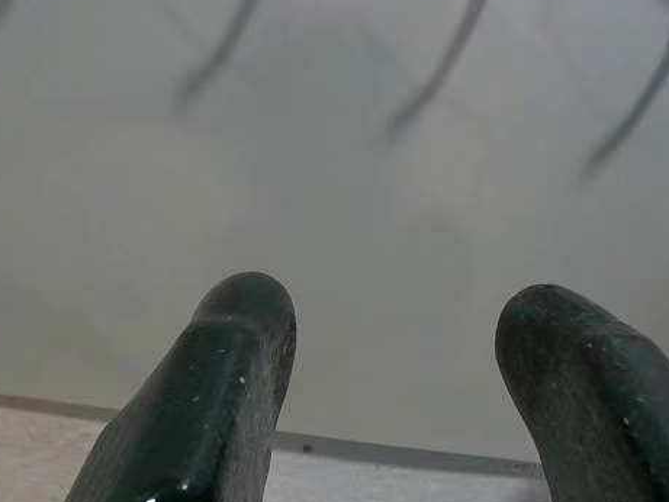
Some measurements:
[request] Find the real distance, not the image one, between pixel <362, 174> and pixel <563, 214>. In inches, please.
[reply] around 2.5 inches
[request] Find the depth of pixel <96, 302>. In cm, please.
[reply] around 19.1 centimetres
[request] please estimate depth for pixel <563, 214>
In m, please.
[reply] around 0.178 metres
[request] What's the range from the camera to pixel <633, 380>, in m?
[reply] around 0.066 metres
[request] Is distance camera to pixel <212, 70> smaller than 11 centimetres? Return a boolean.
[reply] false
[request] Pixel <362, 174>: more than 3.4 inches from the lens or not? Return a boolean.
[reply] true
